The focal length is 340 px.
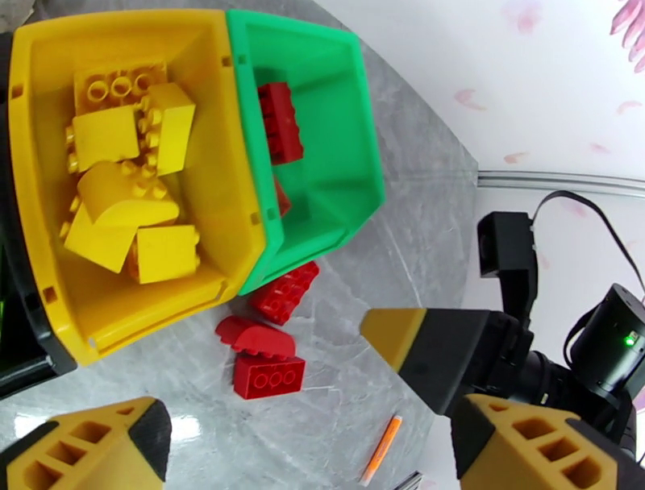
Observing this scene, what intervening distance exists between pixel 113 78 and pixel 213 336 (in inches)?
8.05

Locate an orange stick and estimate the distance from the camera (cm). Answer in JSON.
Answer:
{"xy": [385, 447], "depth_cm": 46.9}

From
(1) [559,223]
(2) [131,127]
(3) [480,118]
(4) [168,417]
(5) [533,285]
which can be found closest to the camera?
(4) [168,417]

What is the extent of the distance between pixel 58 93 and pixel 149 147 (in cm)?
8.4

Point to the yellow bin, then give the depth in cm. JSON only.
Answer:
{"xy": [242, 201], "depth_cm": 17.5}

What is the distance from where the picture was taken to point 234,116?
0.165 metres

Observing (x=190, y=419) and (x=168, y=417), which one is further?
(x=190, y=419)

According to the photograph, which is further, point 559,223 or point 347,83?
point 559,223

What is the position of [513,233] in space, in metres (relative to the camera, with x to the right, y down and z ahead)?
(0.136, -0.013, 0.199)

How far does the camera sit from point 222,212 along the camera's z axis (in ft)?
0.624

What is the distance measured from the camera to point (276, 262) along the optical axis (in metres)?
0.242

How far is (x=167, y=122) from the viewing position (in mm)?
162

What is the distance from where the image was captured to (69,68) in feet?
0.421

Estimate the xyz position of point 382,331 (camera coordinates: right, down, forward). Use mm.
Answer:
(37, 42, 178)

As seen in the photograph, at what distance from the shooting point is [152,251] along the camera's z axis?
0.599ft

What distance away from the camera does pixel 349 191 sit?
27.7 centimetres

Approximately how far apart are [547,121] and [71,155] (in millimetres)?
583

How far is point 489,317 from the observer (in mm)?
158

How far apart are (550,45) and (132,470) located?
18.17 inches
